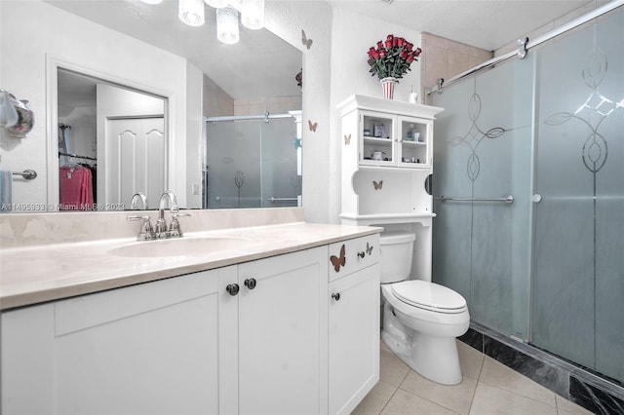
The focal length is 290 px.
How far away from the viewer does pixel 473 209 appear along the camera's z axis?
2.04 metres

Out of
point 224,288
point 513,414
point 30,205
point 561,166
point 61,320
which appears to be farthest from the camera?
point 561,166

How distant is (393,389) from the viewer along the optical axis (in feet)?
4.82

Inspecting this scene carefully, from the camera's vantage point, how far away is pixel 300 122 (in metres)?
1.75

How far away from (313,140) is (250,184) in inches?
21.0

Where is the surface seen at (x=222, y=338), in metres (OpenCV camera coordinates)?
(-0.22, 0.33, 0.72)

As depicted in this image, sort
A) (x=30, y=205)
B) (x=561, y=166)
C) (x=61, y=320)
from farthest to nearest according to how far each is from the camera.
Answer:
(x=561, y=166) → (x=30, y=205) → (x=61, y=320)

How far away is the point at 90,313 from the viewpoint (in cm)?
51

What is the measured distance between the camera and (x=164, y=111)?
47.3 inches

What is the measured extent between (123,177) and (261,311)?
768 mm

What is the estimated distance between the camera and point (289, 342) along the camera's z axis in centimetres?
90

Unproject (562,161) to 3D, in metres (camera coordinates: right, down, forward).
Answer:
(1.35, -0.25, 1.54)

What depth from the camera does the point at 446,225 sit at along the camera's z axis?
222cm

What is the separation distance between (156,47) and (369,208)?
4.93 feet

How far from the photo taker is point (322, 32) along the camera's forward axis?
6.18 ft

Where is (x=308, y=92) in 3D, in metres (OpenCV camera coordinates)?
(-0.02, -0.73, 1.79)

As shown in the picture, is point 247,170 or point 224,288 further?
point 247,170

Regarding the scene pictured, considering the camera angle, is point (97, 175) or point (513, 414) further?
point (513, 414)

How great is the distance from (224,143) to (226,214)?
0.37 m

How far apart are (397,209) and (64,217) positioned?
6.11ft

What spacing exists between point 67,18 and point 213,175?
73 centimetres

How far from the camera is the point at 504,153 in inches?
72.4

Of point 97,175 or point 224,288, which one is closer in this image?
point 224,288
